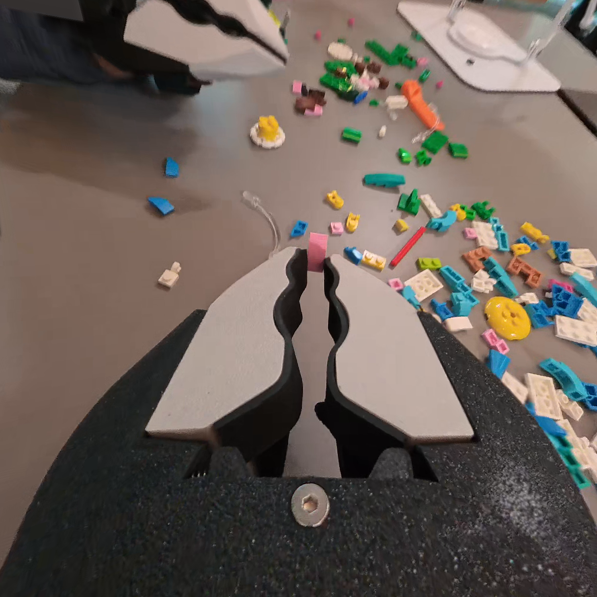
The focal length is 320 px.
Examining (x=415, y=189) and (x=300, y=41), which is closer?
(x=415, y=189)

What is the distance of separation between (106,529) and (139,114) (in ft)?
0.943

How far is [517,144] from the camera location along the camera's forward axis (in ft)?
1.067

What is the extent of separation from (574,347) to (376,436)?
0.223 meters

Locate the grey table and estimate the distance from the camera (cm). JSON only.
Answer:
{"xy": [95, 271], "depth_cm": 18.6}

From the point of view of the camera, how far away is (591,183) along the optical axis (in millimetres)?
311

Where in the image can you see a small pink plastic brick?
[317, 250]

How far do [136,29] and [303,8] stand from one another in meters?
0.325

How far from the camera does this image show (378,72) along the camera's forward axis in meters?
0.347

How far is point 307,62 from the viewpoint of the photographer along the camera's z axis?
1.095 ft

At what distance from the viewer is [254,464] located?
15.3 cm

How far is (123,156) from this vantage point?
0.230 meters

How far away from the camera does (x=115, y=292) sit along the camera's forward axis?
0.182 meters

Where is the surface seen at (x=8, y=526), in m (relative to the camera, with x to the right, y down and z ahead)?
(-0.108, 0.085, 0.132)

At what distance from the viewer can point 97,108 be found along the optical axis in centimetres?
24.9

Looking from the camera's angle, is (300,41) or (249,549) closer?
(249,549)

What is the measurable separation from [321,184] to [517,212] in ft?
0.580

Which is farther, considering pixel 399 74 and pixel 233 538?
pixel 399 74

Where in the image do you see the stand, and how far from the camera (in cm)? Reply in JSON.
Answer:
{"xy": [483, 50], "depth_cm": 41.1}

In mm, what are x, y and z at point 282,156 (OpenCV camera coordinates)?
(-12, -115, 257)
